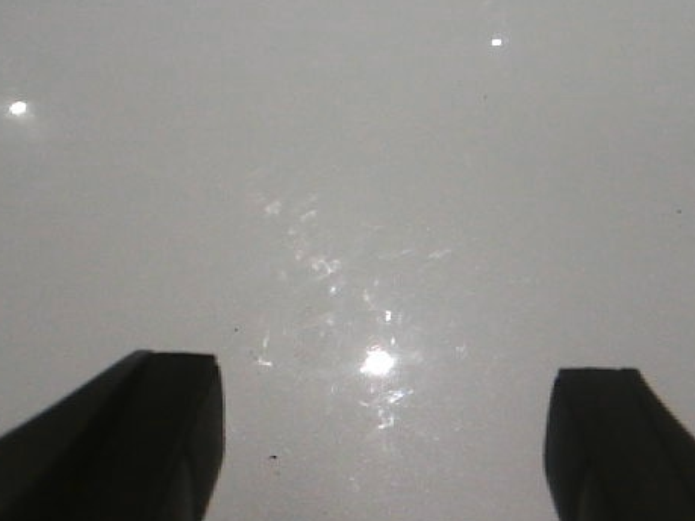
the spot at <639, 385> camera distance (inches): 4.1
estimated 3D distance, the spot at <514, 341> to the spot at <432, 52> (inches): 9.0
the spot at <426, 485> distance from lens (inches): 12.2
depth order the spot at <432, 52> vs the spot at <498, 218> - farther: spot at <432, 52>
